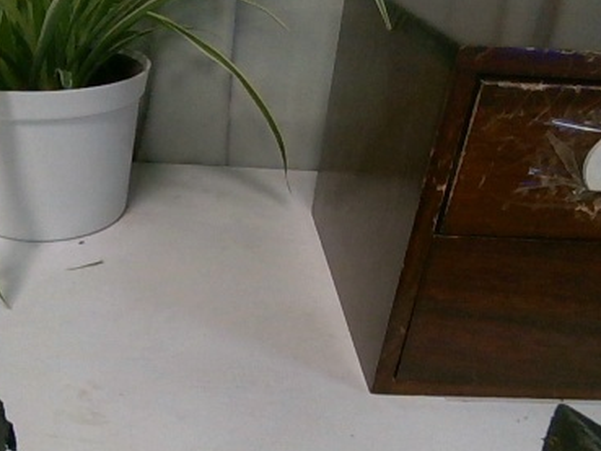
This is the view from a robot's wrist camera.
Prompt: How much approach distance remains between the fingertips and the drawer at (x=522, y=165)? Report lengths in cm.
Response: 22.4 cm.

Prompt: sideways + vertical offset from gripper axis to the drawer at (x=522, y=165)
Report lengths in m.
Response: Right: 0.141 m / down: 0.031 m.

